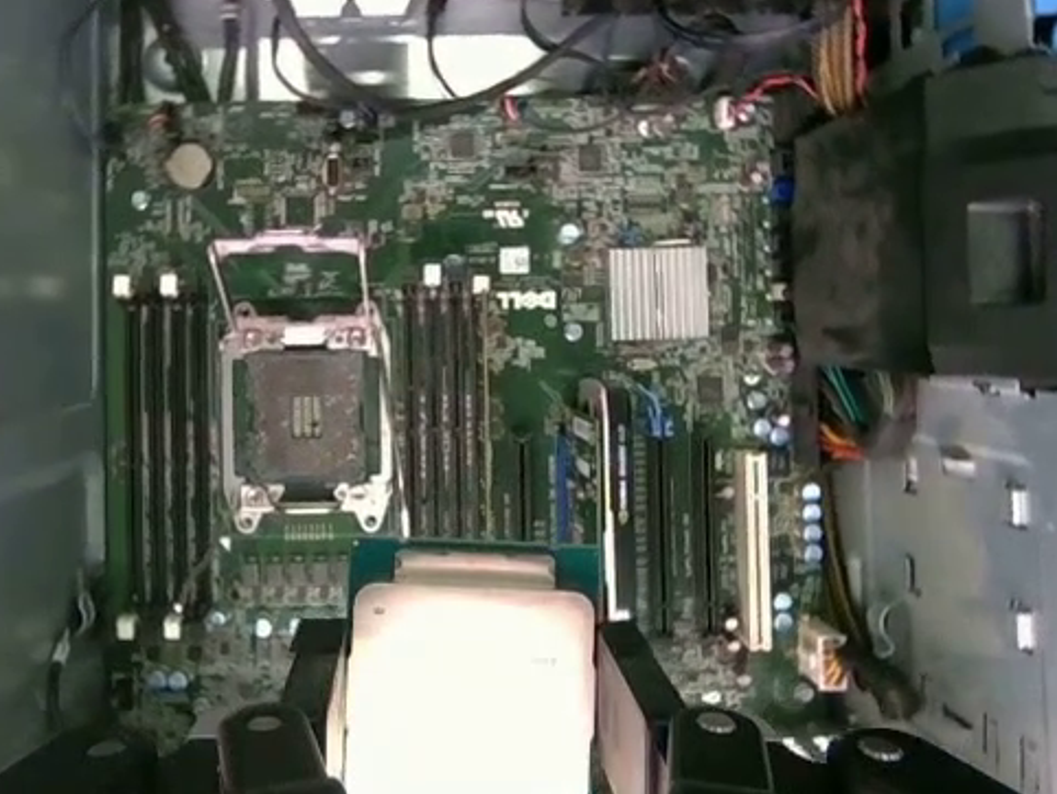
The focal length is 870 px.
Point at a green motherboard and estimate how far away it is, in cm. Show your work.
Location: (544, 295)
Opposite edges: (108, 425), (786, 409)
Apparent size = sqrt((786 - 108)^2 + (425 - 409)^2) = 678 px
Physical size ≈ 30.4 cm
Depth = focal length * physical size / apparent size = 870 * 30.4 / 678 = 39.0 cm
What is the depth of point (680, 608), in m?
0.385
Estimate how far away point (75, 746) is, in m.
0.101
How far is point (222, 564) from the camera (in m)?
0.387
